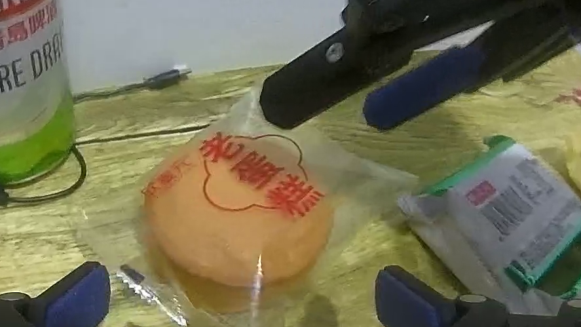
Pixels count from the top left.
How wide should I open the fingers to get around the round orange cake? Tell me briefly. I'd say 6.0 cm.
